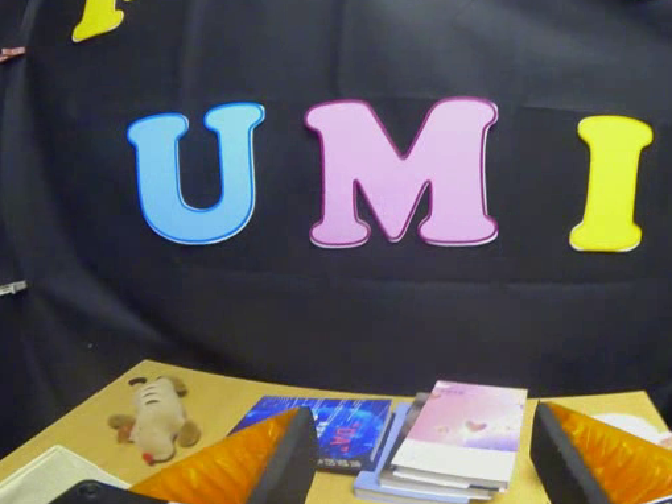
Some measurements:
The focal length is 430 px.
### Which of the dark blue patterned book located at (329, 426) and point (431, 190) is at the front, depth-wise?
The closer one is the dark blue patterned book located at (329, 426).

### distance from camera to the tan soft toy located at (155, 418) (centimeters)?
Depth: 66.1cm.

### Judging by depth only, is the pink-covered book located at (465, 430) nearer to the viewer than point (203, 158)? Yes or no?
yes

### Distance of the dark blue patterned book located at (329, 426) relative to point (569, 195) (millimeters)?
About 623mm apart.

